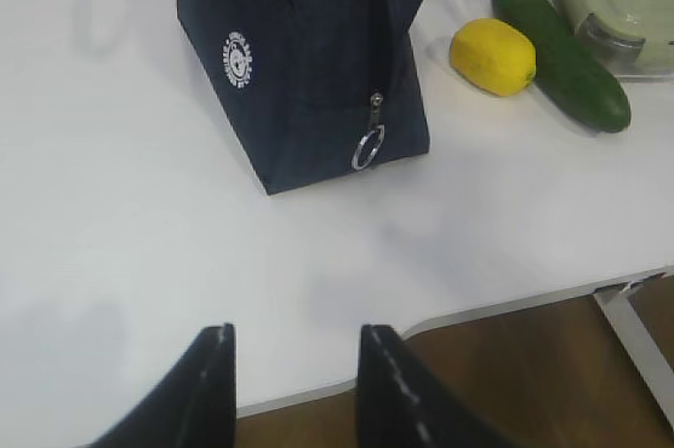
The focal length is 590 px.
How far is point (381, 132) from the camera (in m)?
0.354
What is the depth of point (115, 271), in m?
0.351
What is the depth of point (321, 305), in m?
0.342
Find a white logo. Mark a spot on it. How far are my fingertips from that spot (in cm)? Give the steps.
Where the fingertips would meet: at (297, 368), depth ≈ 12.0 cm
White logo: at (239, 61), depth ≈ 36.4 cm
Ahead = object depth - fingertip depth = 36.4 - 12.0 = 24.4 cm
Right of the fingertips ≈ -3.1 cm
Down from the fingertips ≈ -12.3 cm
Straight-line distance = √(ahead² + right² + down²) = √(24.4² + (-3.1)² + (-12.3)²) = 27.5 cm
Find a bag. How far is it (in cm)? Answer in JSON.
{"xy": [295, 24], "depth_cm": 30.8}
